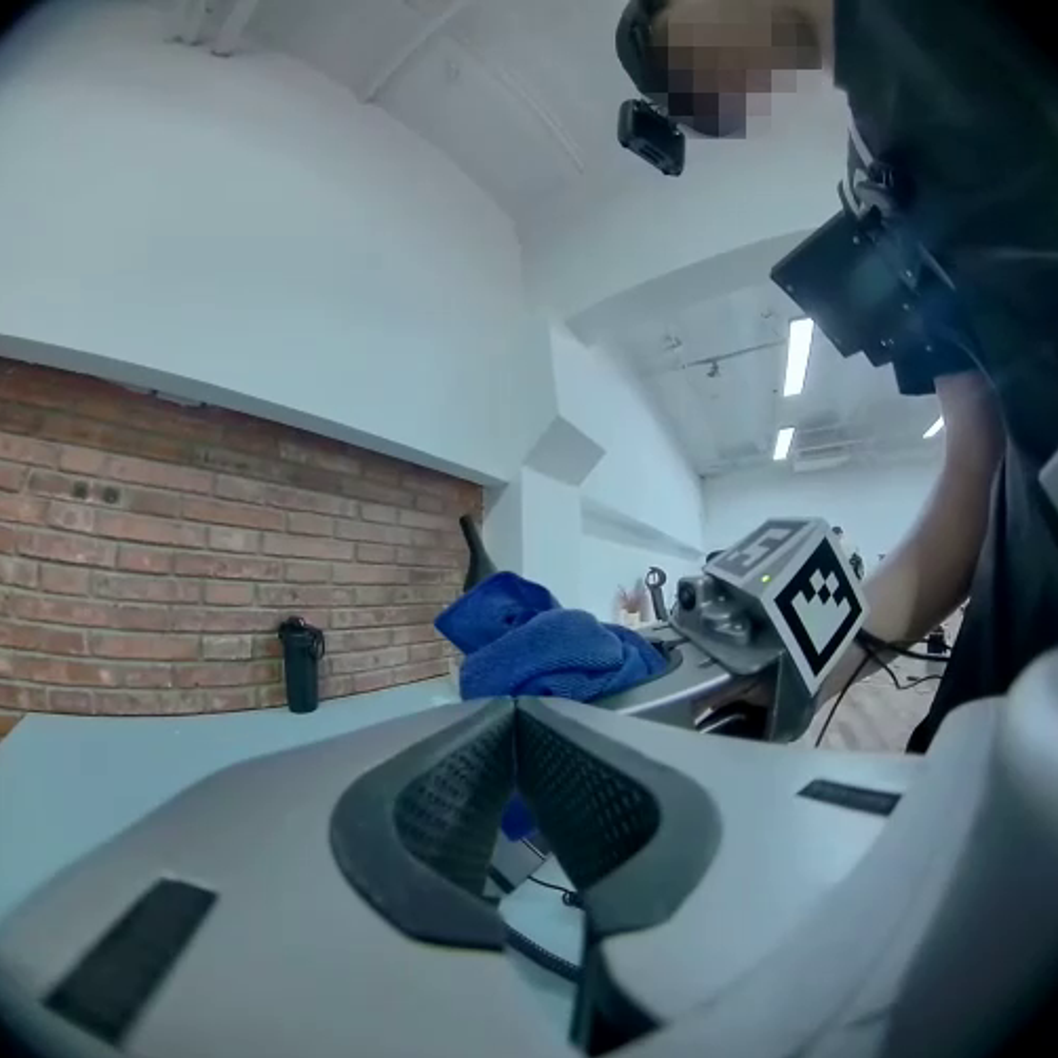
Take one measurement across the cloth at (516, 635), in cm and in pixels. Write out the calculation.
Actual span ≈ 11.1 cm
Opposite edges: (443, 634), (639, 638)
Span in the image = √((639 − 443)² + (638 − 634)²) = 196 px
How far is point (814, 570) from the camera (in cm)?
11.7
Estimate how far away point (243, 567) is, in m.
0.581
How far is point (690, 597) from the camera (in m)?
0.176
